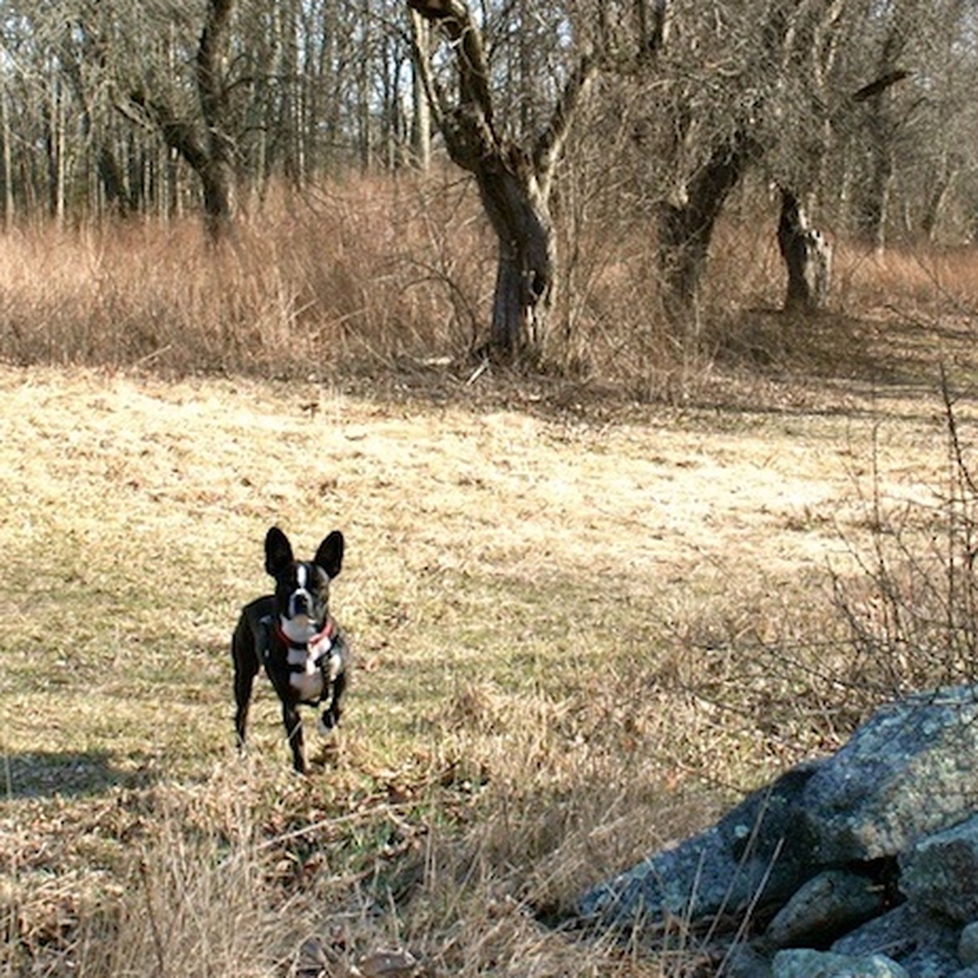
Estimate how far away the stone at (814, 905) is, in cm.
382.4
